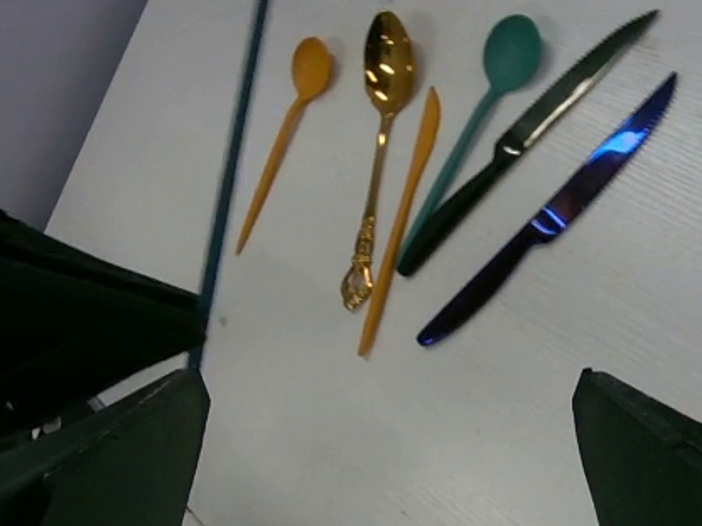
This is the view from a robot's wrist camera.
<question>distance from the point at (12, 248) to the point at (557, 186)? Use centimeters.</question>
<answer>Around 28.7 cm</answer>
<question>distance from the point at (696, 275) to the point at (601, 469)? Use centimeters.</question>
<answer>Around 25.3 cm</answer>
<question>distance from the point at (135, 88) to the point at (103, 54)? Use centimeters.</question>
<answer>Around 9.3 cm</answer>
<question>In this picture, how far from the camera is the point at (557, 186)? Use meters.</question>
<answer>Around 0.390 m</answer>
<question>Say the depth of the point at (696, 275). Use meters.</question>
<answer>Around 0.336 m</answer>
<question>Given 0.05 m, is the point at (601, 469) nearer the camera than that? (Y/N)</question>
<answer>N</answer>
